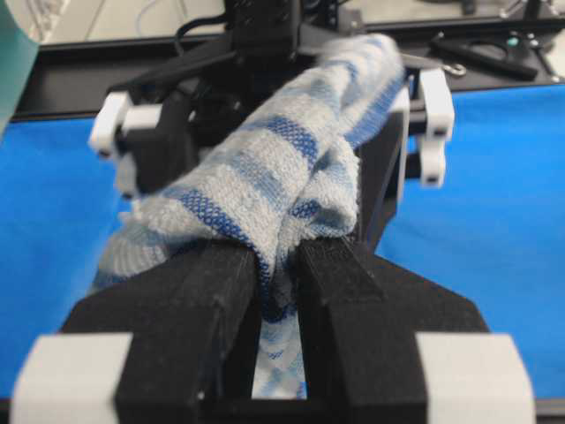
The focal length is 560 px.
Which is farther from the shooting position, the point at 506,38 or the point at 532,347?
the point at 506,38

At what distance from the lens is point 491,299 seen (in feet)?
0.31

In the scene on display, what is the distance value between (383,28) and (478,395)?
2.647ft

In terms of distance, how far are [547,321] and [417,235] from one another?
44.7 centimetres

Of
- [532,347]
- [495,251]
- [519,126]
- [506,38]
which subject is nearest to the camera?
[532,347]

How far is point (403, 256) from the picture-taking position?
120 mm

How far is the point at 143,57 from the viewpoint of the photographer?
85.2cm

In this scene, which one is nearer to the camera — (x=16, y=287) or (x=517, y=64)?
(x=16, y=287)

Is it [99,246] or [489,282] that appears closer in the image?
[489,282]

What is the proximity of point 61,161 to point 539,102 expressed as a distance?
1.874 feet

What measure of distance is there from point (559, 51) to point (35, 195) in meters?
0.71

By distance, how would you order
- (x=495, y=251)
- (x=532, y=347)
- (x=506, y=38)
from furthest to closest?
1. (x=506, y=38)
2. (x=495, y=251)
3. (x=532, y=347)

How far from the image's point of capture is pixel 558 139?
623 mm

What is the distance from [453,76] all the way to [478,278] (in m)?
0.70

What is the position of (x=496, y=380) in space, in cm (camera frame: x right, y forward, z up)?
(3.5, 8.7, -2.7)

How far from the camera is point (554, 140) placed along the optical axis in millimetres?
622

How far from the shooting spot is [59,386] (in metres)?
0.09

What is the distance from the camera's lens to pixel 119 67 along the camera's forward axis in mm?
835

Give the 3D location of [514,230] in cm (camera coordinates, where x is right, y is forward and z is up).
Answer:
(22.7, 52.7, -2.1)

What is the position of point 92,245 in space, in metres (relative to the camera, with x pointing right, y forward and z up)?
(-0.180, 0.560, -0.037)

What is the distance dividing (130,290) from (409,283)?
0.05 m

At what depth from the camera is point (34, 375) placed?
0.09 m

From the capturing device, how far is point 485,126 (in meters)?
0.65
